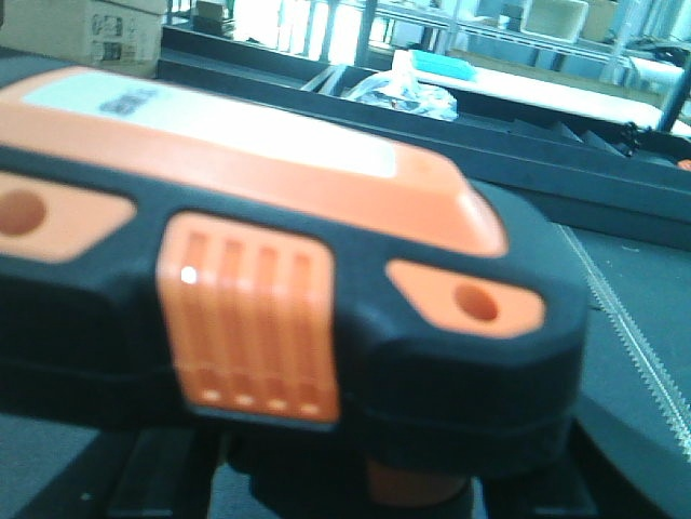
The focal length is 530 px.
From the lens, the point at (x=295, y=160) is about 0.078 m away.
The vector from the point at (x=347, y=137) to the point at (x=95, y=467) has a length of 0.067 m.
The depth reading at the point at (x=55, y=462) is 0.302 m.
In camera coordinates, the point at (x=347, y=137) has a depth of 0.095 m.
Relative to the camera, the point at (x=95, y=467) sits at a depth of 0.084 m.
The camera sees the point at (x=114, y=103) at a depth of 0.082 m.
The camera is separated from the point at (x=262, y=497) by 0.098 m.
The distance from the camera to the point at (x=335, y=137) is 0.093 m.
